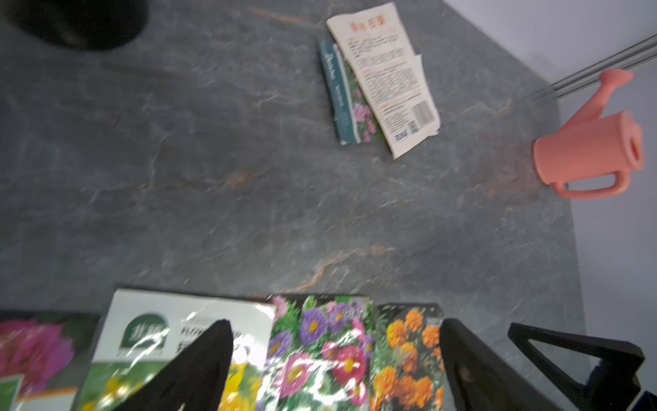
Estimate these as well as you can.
For alignment with the seed packet near column 320, row 343, would you move the gripper left or right? Return JSON.

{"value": "left"}

Please estimate how far the seed packet near column 320, row 343 lies ahead of the gripper tips along its pointing axis. Give it in inches. Return JSON.

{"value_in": 3.1}

